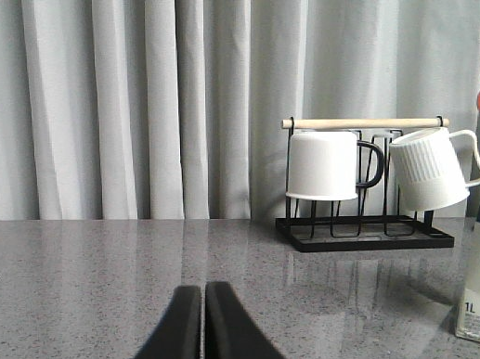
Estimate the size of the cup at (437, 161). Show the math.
Real size ~ 10.6 cm
Endpoints: (429, 129), (448, 205)
Apparent size = sqrt((448 - 429)**2 + (205 - 129)**2) = 78 px
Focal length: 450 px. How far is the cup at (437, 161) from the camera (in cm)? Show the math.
Depth = focal length * real size / apparent size = 450 * 10.6 / 78 = 61.2 cm
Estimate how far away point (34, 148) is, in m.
0.748
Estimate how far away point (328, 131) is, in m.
0.666
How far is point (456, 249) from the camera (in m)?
0.645
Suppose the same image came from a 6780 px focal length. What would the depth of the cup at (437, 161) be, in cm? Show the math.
Depth = focal length * real size / apparent size = 6780 * 10.6 / 78 = 921.4 cm
